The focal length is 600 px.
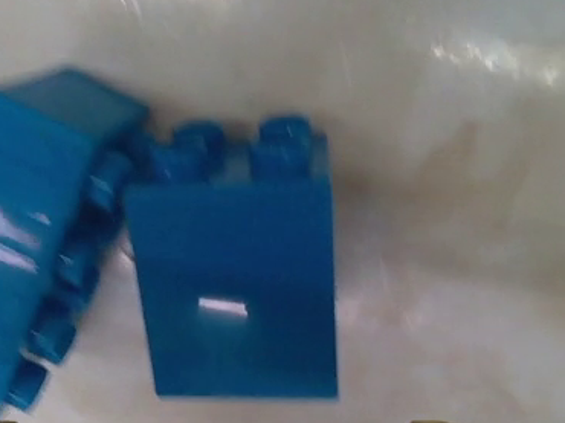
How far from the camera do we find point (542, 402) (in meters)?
0.134

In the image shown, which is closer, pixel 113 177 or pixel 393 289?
pixel 113 177

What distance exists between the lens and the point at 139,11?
0.111 meters

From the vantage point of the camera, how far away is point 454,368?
133mm

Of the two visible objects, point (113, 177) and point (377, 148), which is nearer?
point (113, 177)

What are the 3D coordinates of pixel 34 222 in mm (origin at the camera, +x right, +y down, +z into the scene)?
(-40, 2, 93)

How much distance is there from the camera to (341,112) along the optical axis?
0.380 feet

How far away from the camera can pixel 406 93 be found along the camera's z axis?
0.374 ft

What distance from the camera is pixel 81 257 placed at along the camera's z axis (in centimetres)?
10.0

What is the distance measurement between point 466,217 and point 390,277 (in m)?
0.019

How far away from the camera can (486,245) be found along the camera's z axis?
0.123 m

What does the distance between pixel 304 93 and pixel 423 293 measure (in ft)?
0.157

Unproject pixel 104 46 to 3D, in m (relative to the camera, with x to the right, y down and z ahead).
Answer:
(-0.034, -0.032, 0.114)

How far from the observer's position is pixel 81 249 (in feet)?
0.328

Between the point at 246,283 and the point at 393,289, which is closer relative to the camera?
the point at 246,283

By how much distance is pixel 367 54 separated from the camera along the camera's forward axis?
112 mm

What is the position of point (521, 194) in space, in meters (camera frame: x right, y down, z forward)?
(0.045, -0.003, 0.119)

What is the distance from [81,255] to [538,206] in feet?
0.280

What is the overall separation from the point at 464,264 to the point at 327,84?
4.5cm

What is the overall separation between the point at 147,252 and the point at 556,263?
8.0cm
